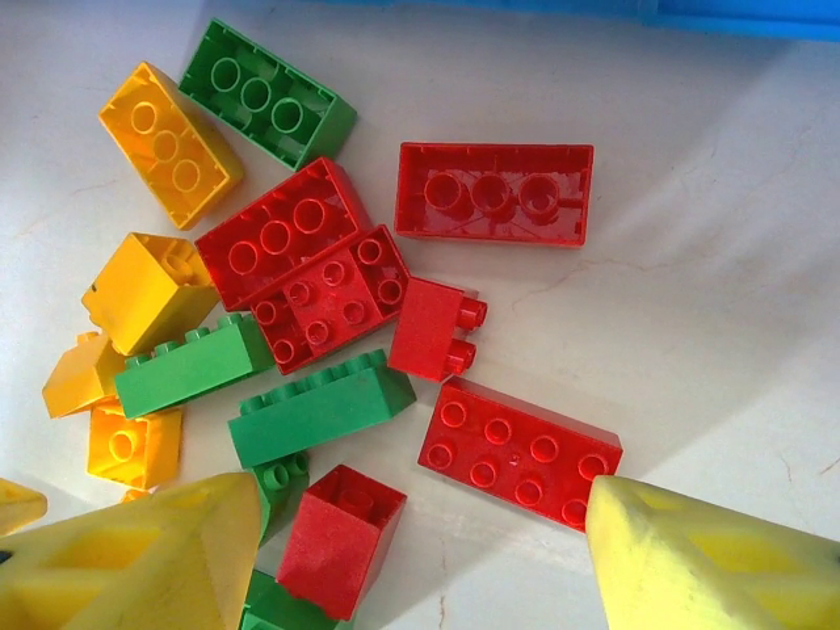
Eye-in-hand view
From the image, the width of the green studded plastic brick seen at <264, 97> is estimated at 3.1 centimetres.
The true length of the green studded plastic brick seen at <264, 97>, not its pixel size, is 6.7 centimetres.
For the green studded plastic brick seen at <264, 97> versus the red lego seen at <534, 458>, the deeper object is the green studded plastic brick.
